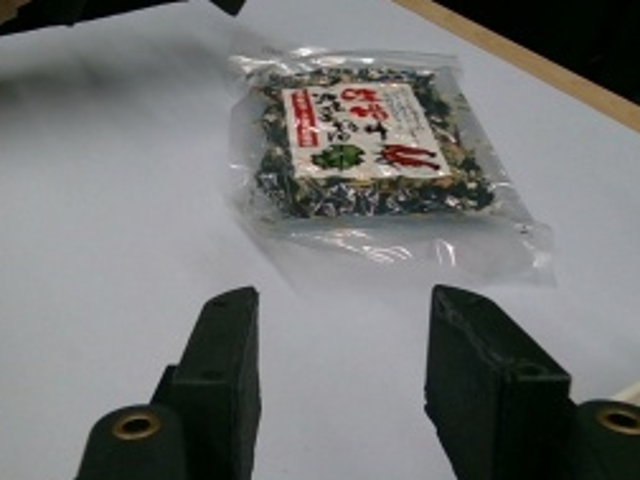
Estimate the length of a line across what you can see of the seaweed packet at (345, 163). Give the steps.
Real span ≈ 17.7 cm
Edges: (231, 160), (500, 168)
Span in pixels = √((500 − 231)² + (168 − 160)²) = 269 px
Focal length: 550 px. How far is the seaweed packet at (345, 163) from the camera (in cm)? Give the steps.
Distance from the camera = focal length × real span / span in pixels = 550 × 17.7 / 269 = 36.2 cm
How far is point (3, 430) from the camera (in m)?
0.241
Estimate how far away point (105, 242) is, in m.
0.320
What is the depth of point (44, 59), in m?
0.466
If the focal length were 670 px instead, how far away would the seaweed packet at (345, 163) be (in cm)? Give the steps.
Distance from the camera = focal length × real span / span in pixels = 670 × 17.7 / 269 = 44.1 cm
